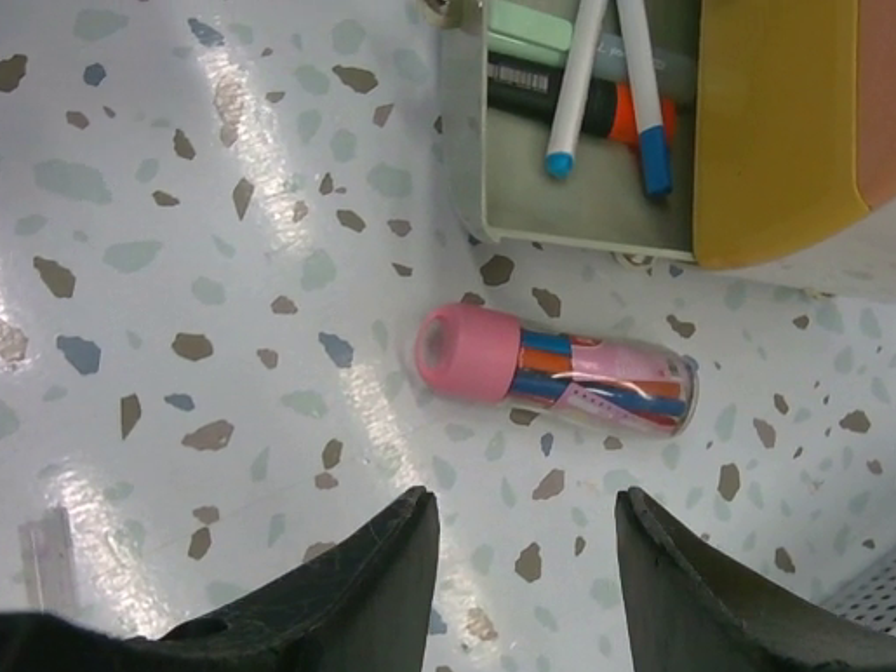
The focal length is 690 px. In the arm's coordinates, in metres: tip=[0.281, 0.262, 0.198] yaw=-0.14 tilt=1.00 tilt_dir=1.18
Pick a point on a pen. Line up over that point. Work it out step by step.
Pen: at (576, 82)
Spot straight below the gripper: (382, 486)
Offset right in the picture ≈ 0.075 m
Offset up in the picture ≈ 0.183 m
Picture right, in the arm's axes = (cos(yaw), sin(yaw)) = (cos(-0.14), sin(-0.14)) = (0.990, -0.140)
Picture up, in the arm's axes = (-sin(yaw), cos(yaw)) = (0.140, 0.990)
Move = offset right × picture right + offset up × picture up = 0.075 × (0.990, -0.140) + 0.183 × (0.140, 0.990) = (0.100, 0.171) m
Target = tip + move = (0.281, 0.262) + (0.100, 0.171) = (0.381, 0.433) m
Length of the move = √(0.100² + 0.171²) = 0.198 m
Lined up before moving (within 0.02 m)? 0.198 ≥ 0.02, so no
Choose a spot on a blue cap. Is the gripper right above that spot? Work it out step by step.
Blue cap: at (653, 143)
Spot straight below the gripper: (382, 486)
Offset right in the picture ≈ 0.113 m
Offset up in the picture ≈ 0.159 m
Picture right, in the arm's axes = (cos(yaw), sin(yaw)) = (cos(-0.14), sin(-0.14)) = (0.990, -0.140)
Picture up, in the arm's axes = (-sin(yaw), cos(yaw)) = (0.140, 0.990)
Move = offset right × picture right + offset up × picture up = 0.113 × (0.990, -0.140) + 0.159 × (0.140, 0.990) = (0.134, 0.142) m
Target = tip + move = (0.281, 0.262) + (0.134, 0.142) = (0.415, 0.404) m
Length of the move = √(0.134² + 0.142²) = 0.195 m
Lined up (within 0.02 m)? 0.195 ≥ 0.02, so no
